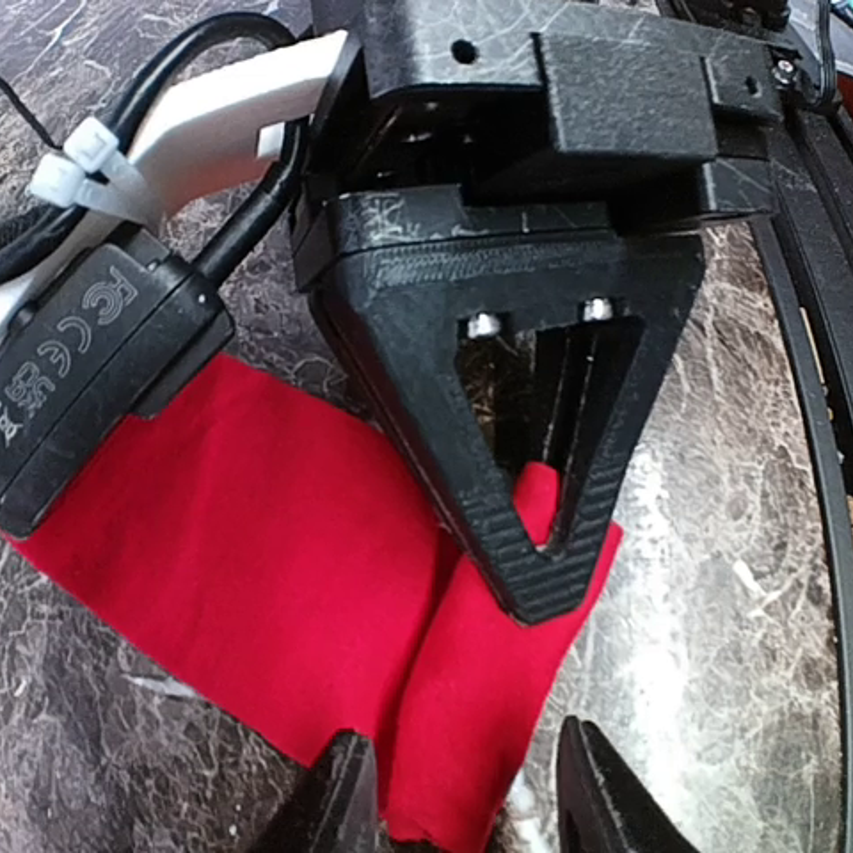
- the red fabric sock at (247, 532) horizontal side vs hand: left
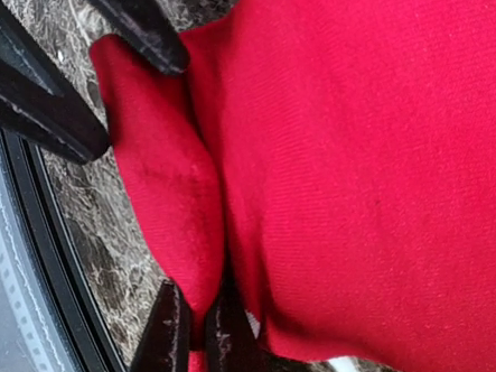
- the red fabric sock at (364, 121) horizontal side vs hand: right
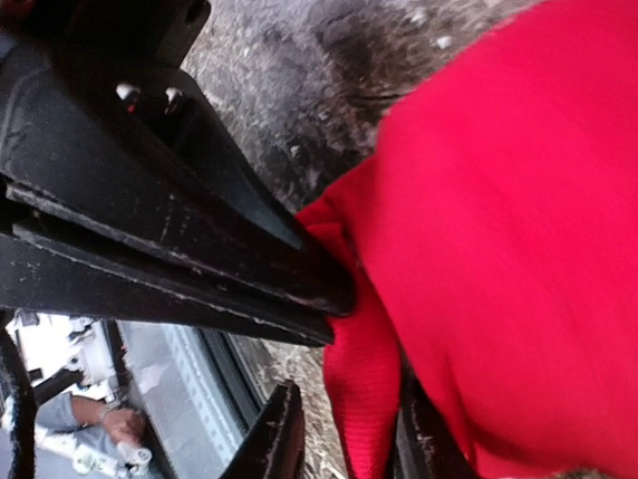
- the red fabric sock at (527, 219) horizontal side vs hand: right
